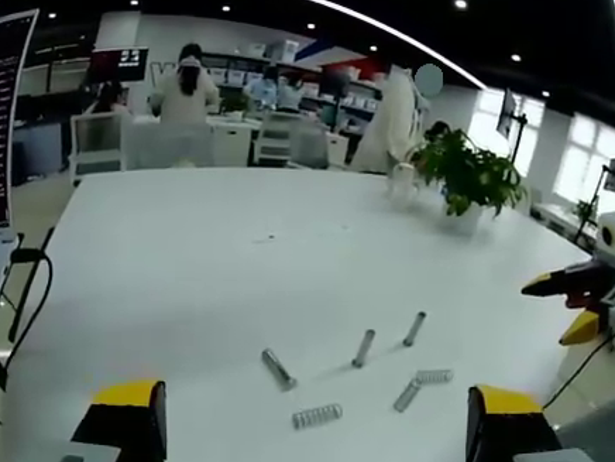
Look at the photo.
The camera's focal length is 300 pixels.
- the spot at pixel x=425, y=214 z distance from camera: 105 cm
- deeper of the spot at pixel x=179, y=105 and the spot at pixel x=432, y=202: the spot at pixel x=179, y=105
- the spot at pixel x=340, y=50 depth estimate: 560 cm
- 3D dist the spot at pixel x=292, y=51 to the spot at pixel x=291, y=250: 582 cm
